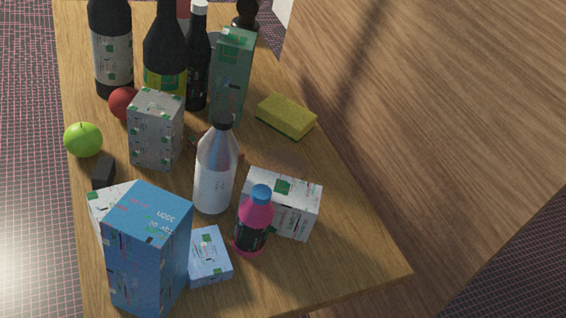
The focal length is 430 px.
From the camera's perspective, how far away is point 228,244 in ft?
2.29

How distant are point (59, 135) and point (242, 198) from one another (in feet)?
5.26

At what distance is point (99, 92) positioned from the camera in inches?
34.36

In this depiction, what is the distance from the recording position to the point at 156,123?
27.48 inches

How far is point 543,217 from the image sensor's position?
2.26m

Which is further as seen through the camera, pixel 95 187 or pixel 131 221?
pixel 95 187

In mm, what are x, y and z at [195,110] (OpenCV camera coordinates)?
(-185, -104, 907)

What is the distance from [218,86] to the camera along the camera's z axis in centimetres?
83.2

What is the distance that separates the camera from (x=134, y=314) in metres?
0.59

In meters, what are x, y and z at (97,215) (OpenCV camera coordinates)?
(-0.267, 0.081, 0.617)

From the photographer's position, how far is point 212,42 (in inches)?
38.07

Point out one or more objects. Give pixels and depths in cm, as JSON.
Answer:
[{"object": "box", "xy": [147, 249], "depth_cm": 46.1}, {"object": "block", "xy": [103, 173], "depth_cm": 70.0}, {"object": "bottle", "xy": [253, 221], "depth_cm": 62.4}]

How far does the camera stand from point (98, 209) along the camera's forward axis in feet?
2.05

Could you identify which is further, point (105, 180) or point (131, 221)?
point (105, 180)

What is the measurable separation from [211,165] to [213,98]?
256 millimetres

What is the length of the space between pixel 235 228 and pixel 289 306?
14.2cm

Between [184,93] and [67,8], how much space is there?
53.4cm

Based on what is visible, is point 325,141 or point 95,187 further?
point 325,141
